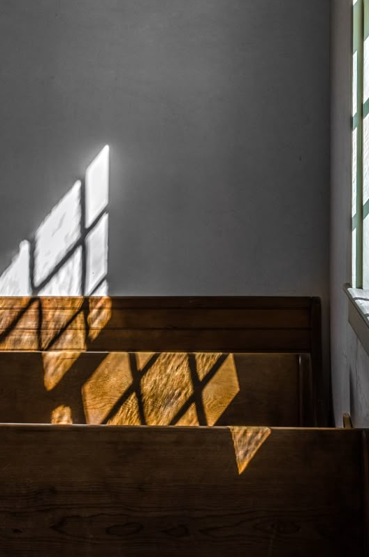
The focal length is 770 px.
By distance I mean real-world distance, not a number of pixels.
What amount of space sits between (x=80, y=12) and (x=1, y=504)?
9.05ft

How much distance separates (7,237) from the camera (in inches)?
155

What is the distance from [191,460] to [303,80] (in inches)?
98.6

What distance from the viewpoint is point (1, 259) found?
3938 mm

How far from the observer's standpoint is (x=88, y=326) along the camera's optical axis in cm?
385

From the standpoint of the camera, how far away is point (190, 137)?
384cm

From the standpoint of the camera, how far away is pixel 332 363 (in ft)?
12.0

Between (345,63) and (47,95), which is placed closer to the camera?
(345,63)

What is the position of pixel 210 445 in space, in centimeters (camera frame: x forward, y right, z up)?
(179, 6, -39)

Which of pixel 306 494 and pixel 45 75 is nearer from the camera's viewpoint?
pixel 306 494

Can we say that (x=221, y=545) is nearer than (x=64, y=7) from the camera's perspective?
Yes

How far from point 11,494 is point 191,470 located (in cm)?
43

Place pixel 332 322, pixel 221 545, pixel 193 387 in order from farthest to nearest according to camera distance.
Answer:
pixel 332 322, pixel 193 387, pixel 221 545

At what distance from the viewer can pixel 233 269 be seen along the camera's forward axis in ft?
12.7

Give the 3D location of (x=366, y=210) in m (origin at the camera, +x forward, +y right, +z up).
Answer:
(2.57, 0.61, 0.23)

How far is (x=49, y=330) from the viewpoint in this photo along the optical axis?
12.7 feet

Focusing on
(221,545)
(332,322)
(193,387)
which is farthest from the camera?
(332,322)

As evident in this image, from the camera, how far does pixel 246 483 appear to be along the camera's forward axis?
177 cm

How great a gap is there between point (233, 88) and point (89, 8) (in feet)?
2.68

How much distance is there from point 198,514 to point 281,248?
2.25 m

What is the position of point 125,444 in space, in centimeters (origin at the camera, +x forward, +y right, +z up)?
(180, -14, -39)

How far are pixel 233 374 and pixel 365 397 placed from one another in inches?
21.6

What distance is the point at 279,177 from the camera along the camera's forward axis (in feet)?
12.5
